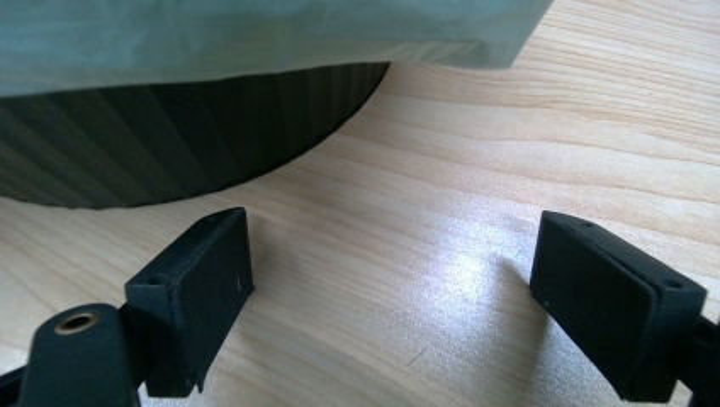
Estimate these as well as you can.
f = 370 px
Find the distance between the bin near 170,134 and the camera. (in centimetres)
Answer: 8.5 centimetres.
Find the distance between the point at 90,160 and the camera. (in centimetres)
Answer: 8.7 centimetres.
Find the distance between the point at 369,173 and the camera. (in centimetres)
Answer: 11.8 centimetres.
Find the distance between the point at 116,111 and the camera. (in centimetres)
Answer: 6.9 centimetres.
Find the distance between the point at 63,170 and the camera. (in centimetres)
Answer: 8.3 centimetres.
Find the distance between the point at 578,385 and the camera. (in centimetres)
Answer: 9.0 centimetres.
